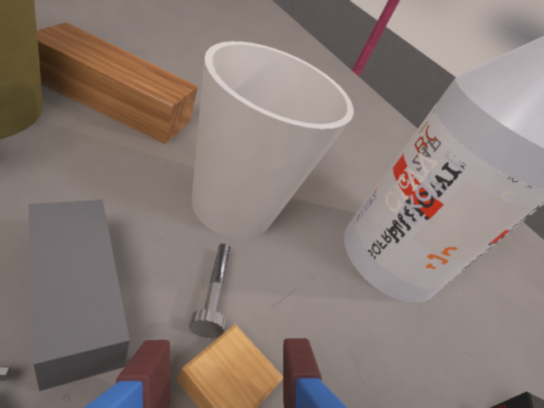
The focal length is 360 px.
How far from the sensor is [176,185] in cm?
20.7

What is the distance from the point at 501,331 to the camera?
21.5cm

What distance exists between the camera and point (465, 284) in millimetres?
235

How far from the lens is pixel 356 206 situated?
0.254 m

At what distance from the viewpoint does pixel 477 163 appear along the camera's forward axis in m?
0.149

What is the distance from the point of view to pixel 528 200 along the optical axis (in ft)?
0.497

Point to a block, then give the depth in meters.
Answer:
[229, 374], 0.130 meters

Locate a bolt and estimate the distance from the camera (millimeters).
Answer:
(209, 315), 143 millimeters

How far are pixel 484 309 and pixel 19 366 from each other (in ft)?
0.785

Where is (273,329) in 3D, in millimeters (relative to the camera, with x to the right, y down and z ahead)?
(1, 57, 165)

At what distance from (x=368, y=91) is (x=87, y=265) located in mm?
375

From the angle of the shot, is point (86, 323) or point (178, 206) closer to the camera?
point (86, 323)

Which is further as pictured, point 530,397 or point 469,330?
point 469,330

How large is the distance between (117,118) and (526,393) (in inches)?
10.07

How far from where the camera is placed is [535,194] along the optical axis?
149mm

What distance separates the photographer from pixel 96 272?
13.1 cm

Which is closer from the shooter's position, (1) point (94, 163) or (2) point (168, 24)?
(1) point (94, 163)

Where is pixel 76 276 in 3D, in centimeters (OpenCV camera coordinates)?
(-6.9, 2.5, 12.7)

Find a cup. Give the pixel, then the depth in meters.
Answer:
(257, 140), 0.142 meters

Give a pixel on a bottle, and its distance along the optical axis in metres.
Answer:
(456,180), 0.156 metres
